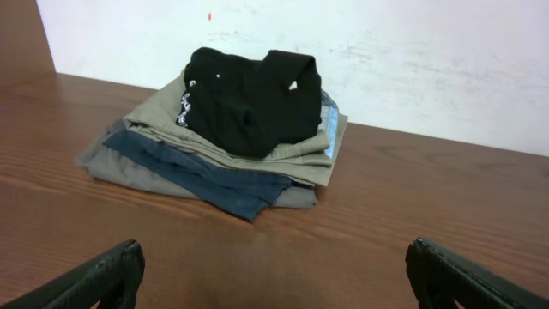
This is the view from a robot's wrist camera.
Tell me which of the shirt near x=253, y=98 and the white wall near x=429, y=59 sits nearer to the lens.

The shirt.

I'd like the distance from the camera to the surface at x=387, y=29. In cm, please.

50.4cm.

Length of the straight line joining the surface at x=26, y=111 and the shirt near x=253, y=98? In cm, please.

39.7cm.

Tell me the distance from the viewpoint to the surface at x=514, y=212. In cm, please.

41.6cm.

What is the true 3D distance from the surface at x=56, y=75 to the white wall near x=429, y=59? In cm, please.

77.6cm.

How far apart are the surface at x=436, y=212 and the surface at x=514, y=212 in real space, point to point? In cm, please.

13.8cm.

